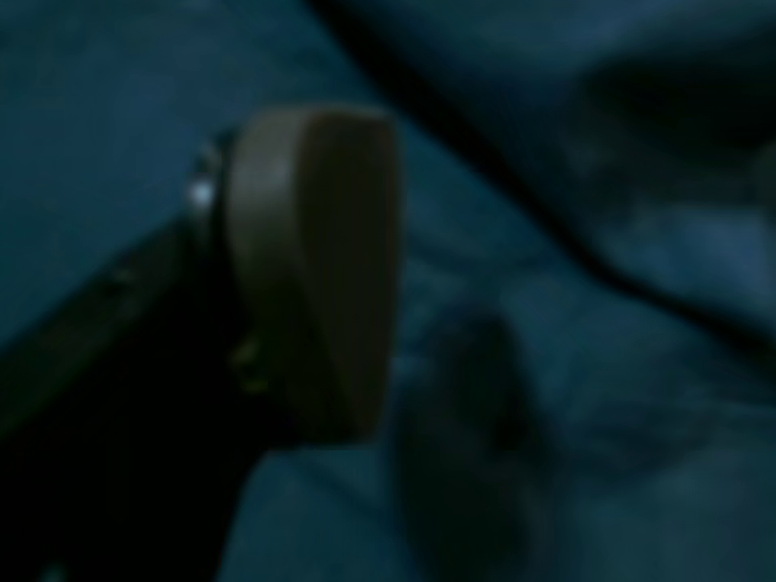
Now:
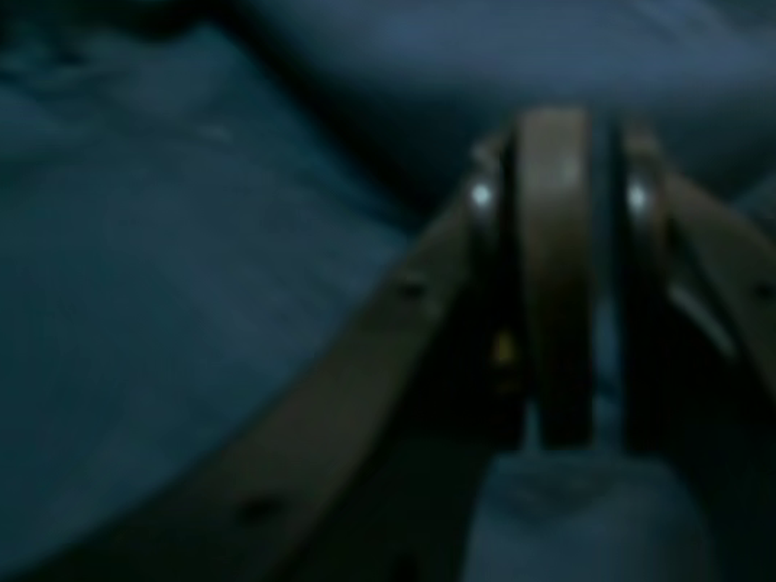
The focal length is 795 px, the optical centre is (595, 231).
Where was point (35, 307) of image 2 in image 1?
out of view
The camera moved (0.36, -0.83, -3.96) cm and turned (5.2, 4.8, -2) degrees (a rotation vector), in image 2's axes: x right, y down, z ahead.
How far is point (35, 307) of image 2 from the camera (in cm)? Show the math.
Same point in image 1: out of view, so can't triangulate
Depth ≈ 15.9 cm
